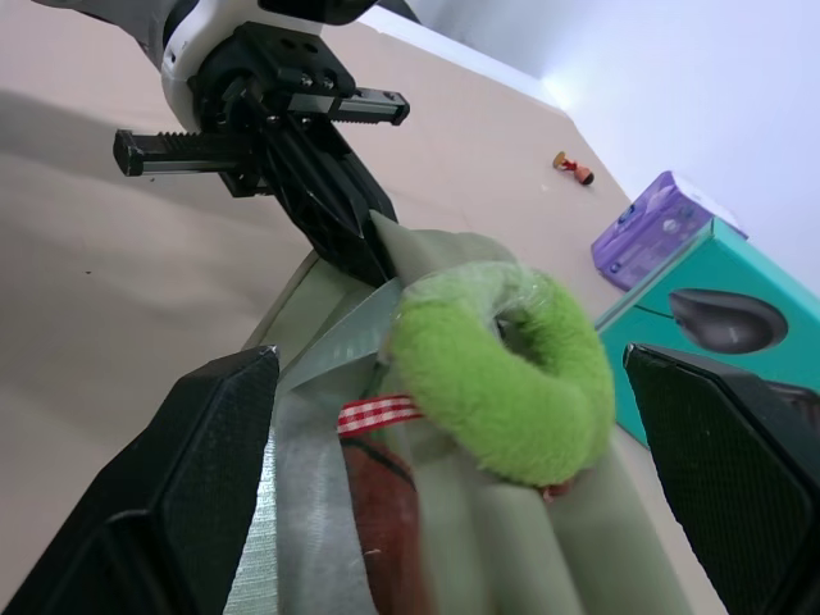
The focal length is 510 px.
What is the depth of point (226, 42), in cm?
18.1
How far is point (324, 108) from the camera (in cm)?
19.1
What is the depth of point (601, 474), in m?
0.12
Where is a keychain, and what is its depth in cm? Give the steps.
Pixel: (506, 370)
Endpoints: (433, 272), (586, 466)
Span in pixels = √((586 − 433)² + (466 − 272)²) = 247 px
True span ≈ 5.9 cm
Distance = focal length × true span ÷ span in pixels = 510 × 5.9 ÷ 247 = 12.2 cm
